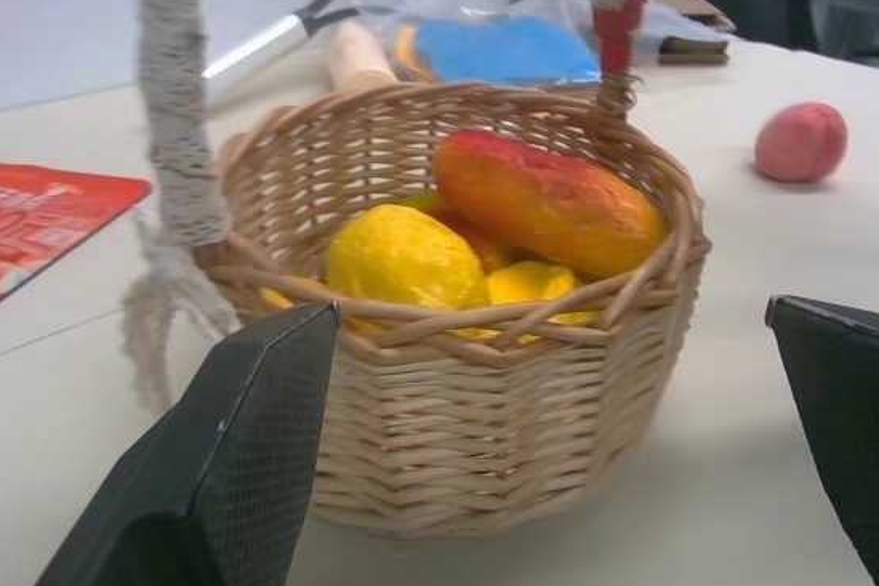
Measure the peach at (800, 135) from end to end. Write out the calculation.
Real size: about 6.0 cm
Edges: (800, 103), (800, 183)
Apparent size = 183 - 103 = 80 px
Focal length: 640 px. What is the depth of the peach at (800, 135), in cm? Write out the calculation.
Depth = focal length * real size / apparent size = 640 * 6.0 / 80 = 48.0 cm
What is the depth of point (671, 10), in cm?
77.2
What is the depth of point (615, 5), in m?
0.252
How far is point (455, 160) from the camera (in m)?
0.295
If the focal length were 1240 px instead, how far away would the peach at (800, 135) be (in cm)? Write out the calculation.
Depth = focal length * real size / apparent size = 1240 * 6.0 / 80 = 93.0 cm
